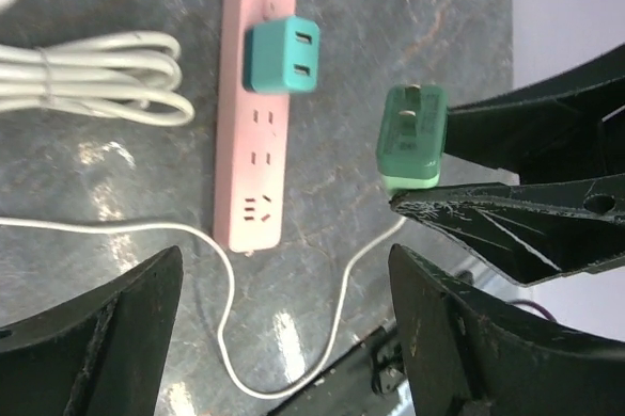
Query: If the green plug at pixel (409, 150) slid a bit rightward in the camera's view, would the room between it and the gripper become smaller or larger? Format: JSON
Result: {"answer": "larger"}
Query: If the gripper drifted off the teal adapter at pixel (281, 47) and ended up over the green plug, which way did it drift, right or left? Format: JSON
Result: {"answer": "right"}
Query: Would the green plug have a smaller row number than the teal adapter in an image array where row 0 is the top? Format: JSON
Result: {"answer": "no"}
